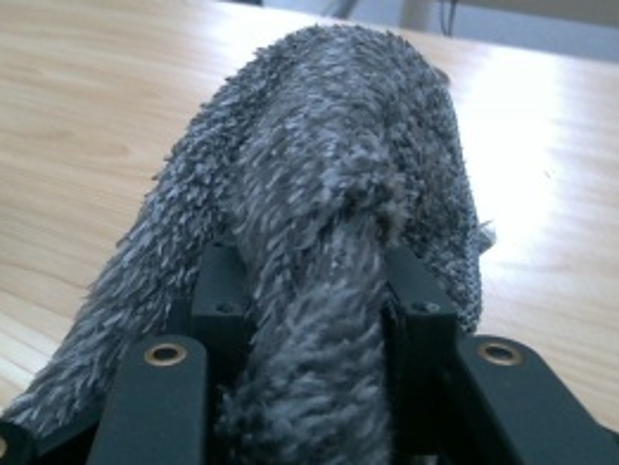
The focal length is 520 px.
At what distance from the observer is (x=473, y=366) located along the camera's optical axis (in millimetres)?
72

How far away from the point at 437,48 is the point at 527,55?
0.223 ft

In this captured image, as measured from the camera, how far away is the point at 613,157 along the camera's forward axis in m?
0.313

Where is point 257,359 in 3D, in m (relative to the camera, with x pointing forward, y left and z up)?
(0.074, 0.008, -0.018)

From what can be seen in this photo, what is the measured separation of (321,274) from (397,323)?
14 mm

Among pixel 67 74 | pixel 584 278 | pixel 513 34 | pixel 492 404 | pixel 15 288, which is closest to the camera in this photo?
pixel 492 404

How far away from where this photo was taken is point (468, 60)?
0.403 m

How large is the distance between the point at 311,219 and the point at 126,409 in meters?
0.038

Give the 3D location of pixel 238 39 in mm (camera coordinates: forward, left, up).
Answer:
(412, 58, 155)

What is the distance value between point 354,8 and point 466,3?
56.2 cm

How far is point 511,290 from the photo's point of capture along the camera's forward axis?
0.228 meters

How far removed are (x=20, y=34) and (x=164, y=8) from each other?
12.5cm

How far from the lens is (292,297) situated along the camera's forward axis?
78 mm

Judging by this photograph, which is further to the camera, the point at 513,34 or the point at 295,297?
the point at 513,34

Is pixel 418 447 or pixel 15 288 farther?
pixel 15 288

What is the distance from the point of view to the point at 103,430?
54mm

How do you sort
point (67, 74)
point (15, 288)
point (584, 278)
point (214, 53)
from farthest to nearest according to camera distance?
point (214, 53) > point (67, 74) > point (584, 278) > point (15, 288)

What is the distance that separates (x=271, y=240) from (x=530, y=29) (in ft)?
5.250

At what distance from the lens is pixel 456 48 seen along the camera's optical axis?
16.52 inches

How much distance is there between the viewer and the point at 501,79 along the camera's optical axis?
383mm

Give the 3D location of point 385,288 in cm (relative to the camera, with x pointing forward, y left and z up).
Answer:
(8.4, -1.2, -0.9)

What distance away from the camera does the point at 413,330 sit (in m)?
0.076

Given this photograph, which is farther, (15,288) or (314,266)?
(15,288)
